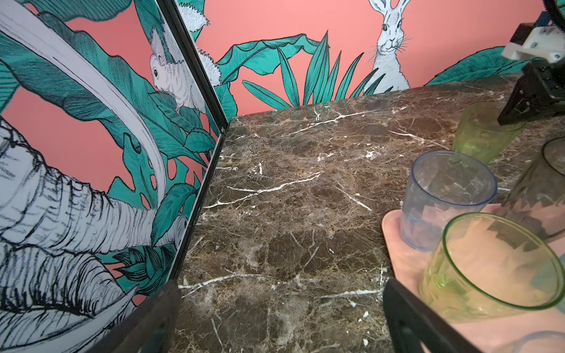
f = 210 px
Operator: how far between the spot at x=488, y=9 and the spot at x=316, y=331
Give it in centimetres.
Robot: The distance is about 76 cm.
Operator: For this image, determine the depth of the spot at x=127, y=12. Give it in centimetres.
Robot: Depth: 39 cm.
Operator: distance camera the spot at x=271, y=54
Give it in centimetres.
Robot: Maybe 58 cm.
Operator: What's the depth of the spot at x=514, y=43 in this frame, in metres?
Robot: The camera is 0.34 m from the spot at x=514, y=43.
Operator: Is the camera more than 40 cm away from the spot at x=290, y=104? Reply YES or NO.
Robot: YES
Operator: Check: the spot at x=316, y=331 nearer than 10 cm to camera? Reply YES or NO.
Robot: NO
